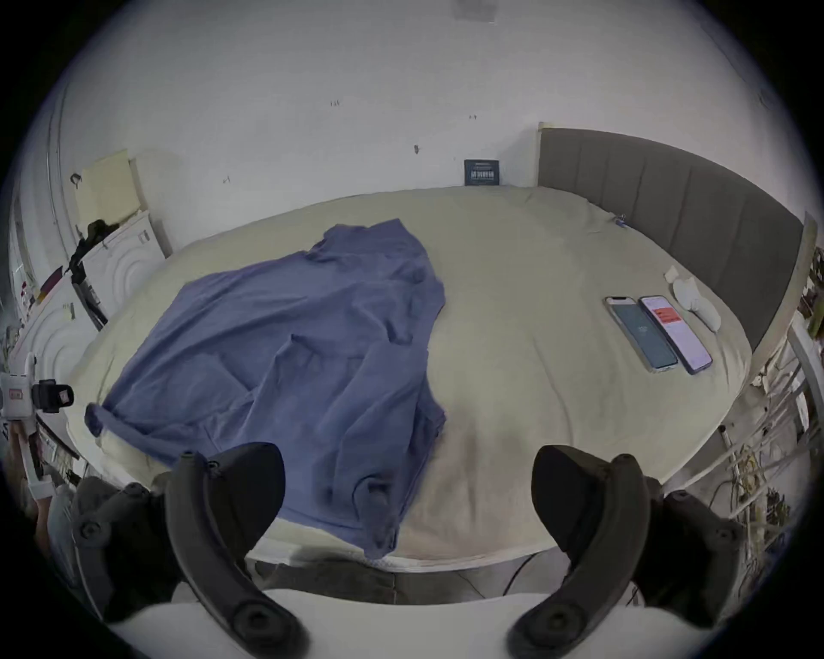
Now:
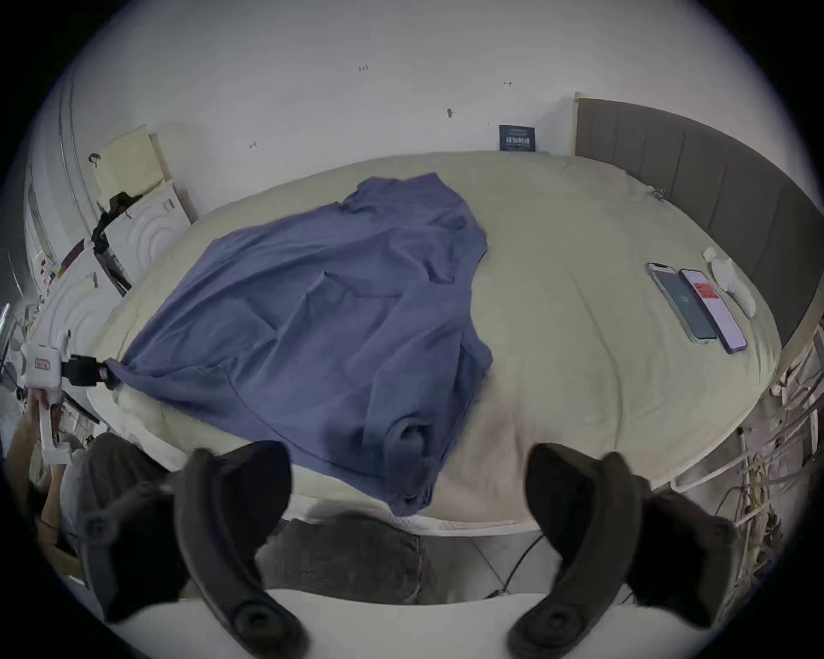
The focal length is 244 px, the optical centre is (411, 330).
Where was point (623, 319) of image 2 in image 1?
[581, 360]
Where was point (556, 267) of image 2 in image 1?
[513, 313]
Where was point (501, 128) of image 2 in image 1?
[466, 162]
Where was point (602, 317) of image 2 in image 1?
[558, 361]
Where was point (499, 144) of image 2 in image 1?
[464, 179]
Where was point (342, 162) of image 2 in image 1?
[312, 201]
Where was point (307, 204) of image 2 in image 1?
[275, 248]
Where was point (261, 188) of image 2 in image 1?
[233, 225]
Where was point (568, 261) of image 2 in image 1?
[524, 305]
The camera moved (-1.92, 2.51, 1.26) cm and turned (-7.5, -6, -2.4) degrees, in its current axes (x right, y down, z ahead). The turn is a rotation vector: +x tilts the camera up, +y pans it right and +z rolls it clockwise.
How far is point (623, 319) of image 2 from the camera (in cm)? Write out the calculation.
In image 1: (581, 360)
Lens distortion: too large to triangulate
Estimated depth ~ 20.6 cm
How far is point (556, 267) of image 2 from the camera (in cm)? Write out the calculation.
In image 1: (513, 313)
Lens distortion: too large to triangulate
Estimated depth ~ 26.9 cm
